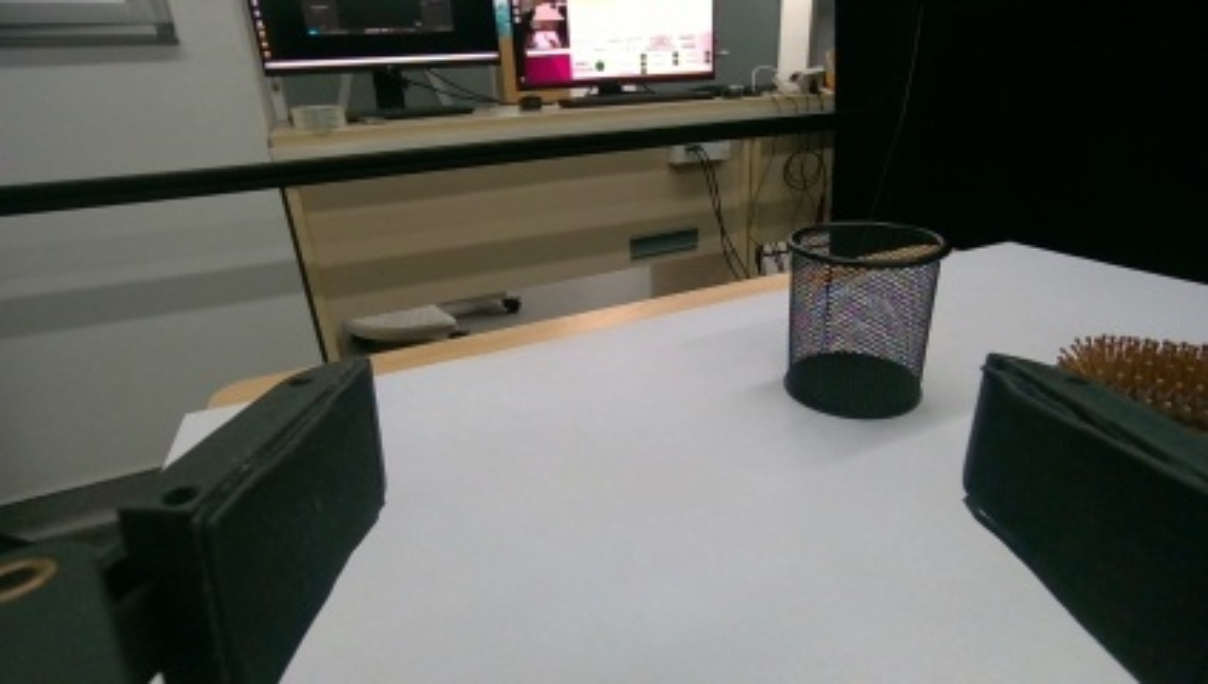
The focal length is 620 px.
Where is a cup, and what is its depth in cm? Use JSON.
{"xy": [867, 263], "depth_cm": 32.0}
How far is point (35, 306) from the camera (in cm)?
116.3
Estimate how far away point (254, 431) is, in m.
0.068
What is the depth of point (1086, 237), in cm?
133.4
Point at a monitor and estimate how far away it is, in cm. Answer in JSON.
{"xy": [605, 47], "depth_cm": 174.9}
